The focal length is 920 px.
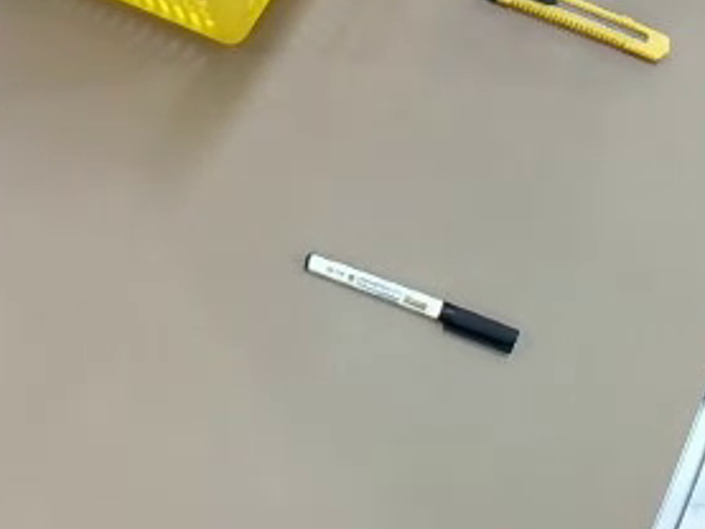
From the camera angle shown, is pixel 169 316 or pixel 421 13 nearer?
pixel 169 316

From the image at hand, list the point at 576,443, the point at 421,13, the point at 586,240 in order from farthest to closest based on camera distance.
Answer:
1. the point at 421,13
2. the point at 586,240
3. the point at 576,443

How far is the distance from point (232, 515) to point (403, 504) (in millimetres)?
100

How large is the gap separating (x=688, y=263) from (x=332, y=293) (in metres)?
0.234

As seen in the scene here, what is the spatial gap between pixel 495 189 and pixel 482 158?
0.073 feet

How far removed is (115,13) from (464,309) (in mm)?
312

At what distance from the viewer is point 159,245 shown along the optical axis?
22.25 inches

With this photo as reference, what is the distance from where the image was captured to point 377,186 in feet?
1.913

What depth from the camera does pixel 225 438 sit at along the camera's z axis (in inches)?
21.00

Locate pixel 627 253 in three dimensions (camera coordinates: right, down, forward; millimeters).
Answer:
(177, -8, 578)

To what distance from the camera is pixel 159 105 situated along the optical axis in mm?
592

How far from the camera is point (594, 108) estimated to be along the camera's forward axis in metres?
0.608

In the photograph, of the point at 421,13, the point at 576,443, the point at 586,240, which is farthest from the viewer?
the point at 421,13

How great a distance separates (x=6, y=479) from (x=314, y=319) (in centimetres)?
21.2

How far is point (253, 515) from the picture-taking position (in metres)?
0.521

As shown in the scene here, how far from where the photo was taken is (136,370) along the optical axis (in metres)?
0.543

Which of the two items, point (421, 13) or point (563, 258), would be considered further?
point (421, 13)

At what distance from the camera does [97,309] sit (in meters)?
0.552

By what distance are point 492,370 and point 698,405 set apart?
0.137 metres

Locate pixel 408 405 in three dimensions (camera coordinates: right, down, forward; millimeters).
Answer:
(33, 84, 544)

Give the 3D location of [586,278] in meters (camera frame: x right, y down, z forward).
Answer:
(0.148, 0.008, 0.572)

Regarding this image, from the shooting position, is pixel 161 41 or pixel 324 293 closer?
pixel 324 293

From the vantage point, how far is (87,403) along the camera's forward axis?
535 millimetres
